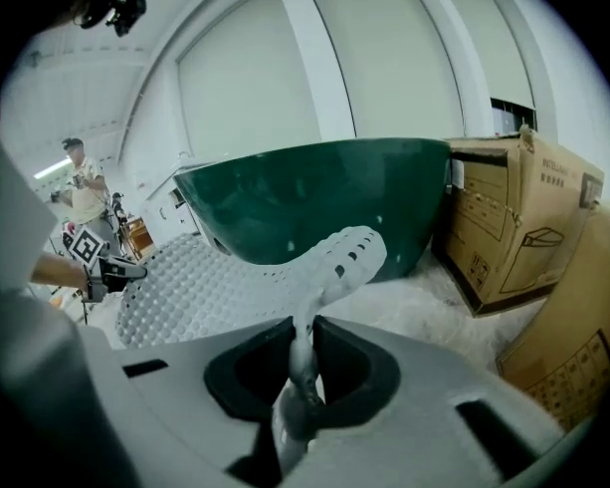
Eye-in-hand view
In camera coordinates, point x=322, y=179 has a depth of 37.8cm.
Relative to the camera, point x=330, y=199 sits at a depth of 40.6cm.
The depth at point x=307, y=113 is 88.4cm.
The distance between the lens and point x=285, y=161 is 36.8cm.
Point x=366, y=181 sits 36.4cm from the camera.
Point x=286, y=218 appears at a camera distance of 46.5cm.
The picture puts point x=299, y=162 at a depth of 36.4cm.
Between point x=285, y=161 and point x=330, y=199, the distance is 16.1cm.
